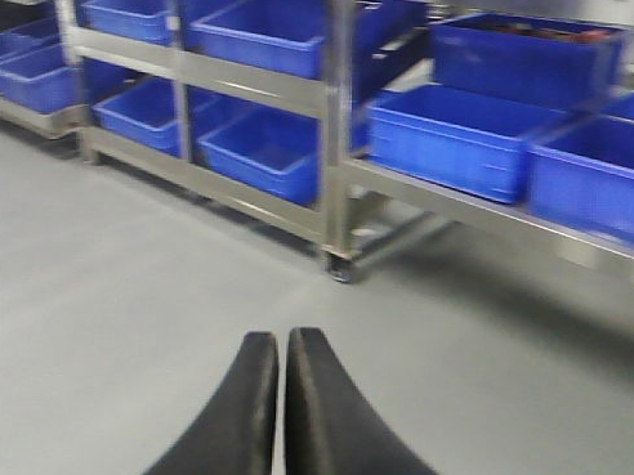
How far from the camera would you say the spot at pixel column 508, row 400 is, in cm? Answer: 148.7
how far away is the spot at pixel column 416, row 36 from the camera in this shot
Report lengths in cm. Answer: 191.3
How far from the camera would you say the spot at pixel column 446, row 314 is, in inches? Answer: 69.7
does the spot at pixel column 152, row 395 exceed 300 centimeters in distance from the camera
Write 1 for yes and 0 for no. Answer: 0
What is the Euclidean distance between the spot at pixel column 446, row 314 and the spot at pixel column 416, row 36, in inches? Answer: 32.6
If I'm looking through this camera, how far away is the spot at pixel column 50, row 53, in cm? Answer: 270.9
